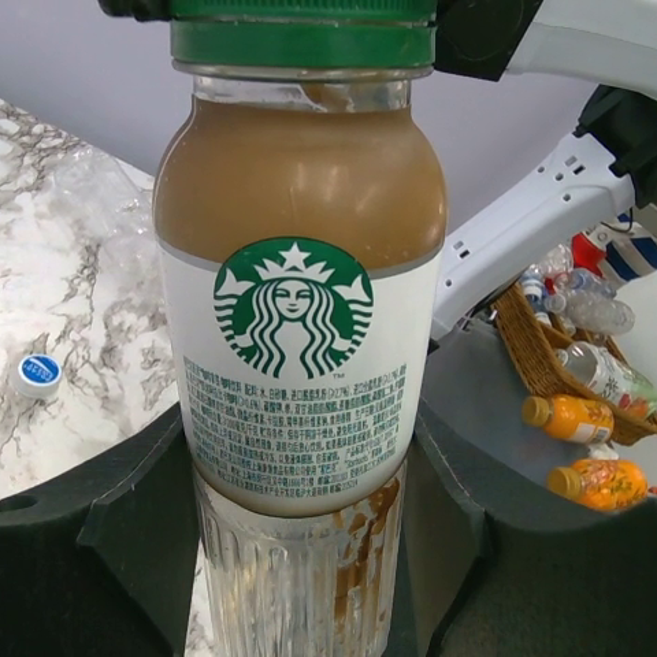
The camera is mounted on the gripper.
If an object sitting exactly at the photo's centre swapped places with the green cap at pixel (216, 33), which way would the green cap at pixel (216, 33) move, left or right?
Right
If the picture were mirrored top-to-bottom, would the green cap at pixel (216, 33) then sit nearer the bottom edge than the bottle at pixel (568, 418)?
Yes
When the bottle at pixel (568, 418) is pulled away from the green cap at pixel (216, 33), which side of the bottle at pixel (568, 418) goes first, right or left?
Right
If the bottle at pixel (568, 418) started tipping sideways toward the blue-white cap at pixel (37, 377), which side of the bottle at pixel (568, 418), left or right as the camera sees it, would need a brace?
Left
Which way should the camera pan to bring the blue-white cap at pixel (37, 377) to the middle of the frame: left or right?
Left
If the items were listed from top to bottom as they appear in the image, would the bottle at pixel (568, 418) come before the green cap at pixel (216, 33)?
No
